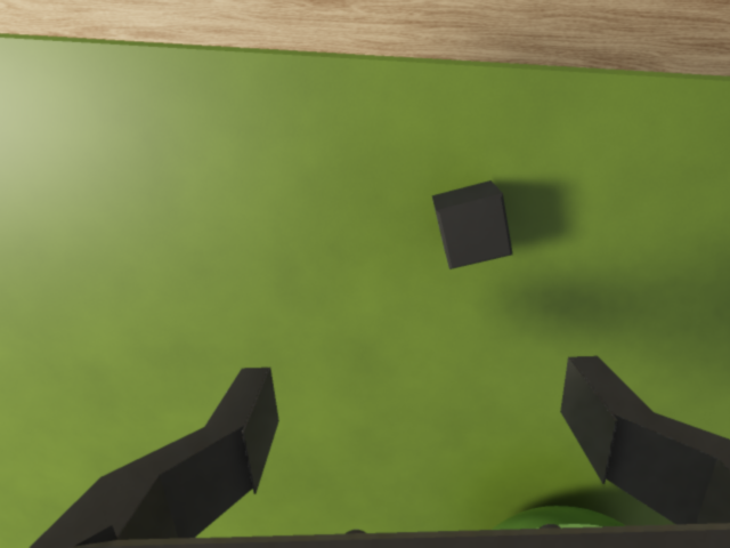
Prompt: How far off is pixel (x=295, y=365) from whoever took this picture?
[A] 124 millimeters
[B] 253 millimeters
Response: [B] 253 millimeters

Prompt: camera to the block at (x=472, y=224) distance pls
[A] 85 millimeters
[B] 181 millimeters
Response: [B] 181 millimeters

Prompt: Is pixel (x=496, y=411) further back in the scene than pixel (x=42, y=489)?
[A] No
[B] Yes
Response: [A] No

